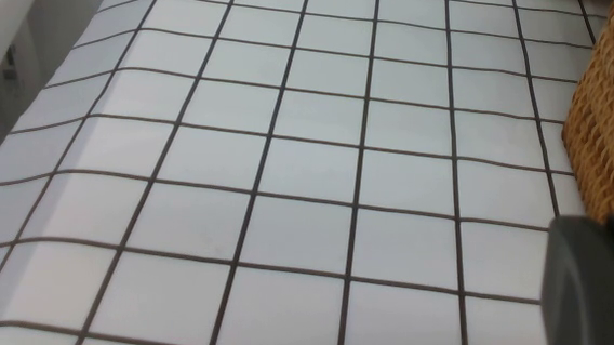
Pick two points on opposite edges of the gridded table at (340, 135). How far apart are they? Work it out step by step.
Actual size: about 34.3 cm
Edges: (26, 113), (564, 152)
Size in the image = sqrt((564 - 26)^2 + (152 - 113)^2) = 539 px
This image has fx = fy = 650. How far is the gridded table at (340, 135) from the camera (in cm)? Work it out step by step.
Depth = focal length * actual size / size in the image = 650 * 34.3 / 539 = 41.4 cm
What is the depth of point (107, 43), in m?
0.470
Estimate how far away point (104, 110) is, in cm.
41.1
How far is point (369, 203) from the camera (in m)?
0.371
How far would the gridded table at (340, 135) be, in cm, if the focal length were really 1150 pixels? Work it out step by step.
Depth = focal length * actual size / size in the image = 1150 * 34.3 / 539 = 73.2 cm
